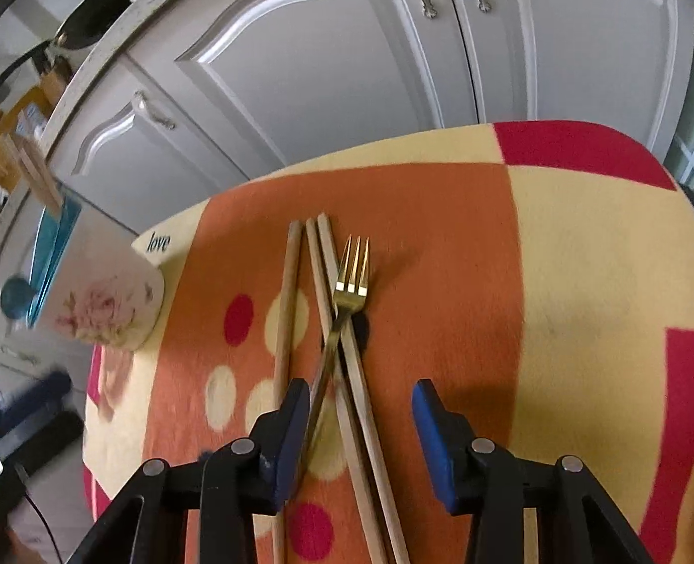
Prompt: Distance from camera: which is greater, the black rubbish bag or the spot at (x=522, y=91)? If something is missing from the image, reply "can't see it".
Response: can't see it

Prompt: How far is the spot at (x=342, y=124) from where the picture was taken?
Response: 18.1 inches

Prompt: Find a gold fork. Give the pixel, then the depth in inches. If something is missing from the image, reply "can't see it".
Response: (x=352, y=275), 6.5 inches

